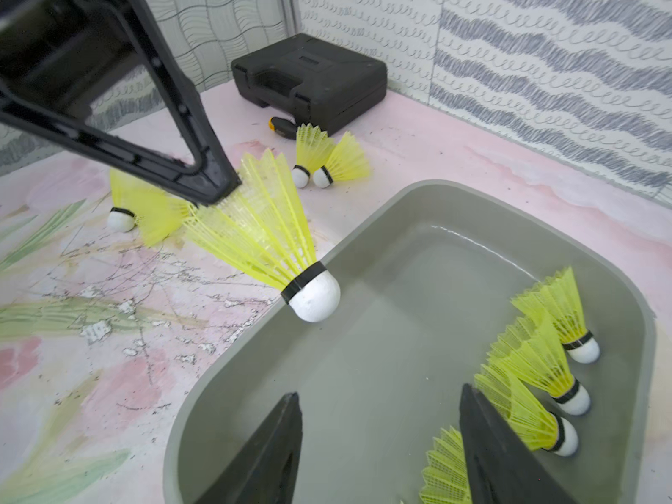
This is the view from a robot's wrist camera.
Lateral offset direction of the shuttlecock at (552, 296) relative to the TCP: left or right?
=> right
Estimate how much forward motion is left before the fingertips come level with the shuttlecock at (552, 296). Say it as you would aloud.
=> fifteen centimetres
